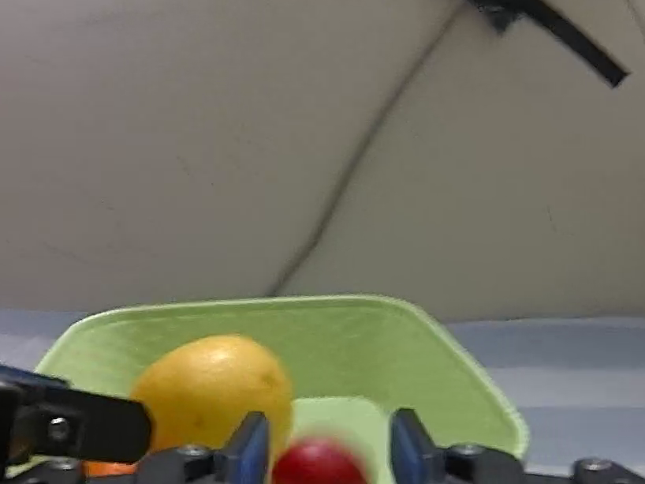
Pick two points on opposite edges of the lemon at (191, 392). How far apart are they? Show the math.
True span ≈ 5.8 cm
Endpoints: (133, 388), (291, 400)
Span in pixels = √((291 − 133)² + (400 − 388)²) = 158 px
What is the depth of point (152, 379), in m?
0.202
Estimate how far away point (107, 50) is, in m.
0.401
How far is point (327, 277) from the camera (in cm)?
43.8
